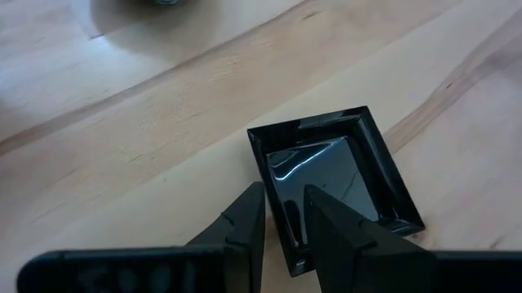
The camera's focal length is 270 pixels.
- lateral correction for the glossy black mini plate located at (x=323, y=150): Right.
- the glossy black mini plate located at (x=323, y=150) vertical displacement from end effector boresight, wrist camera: 1cm up.
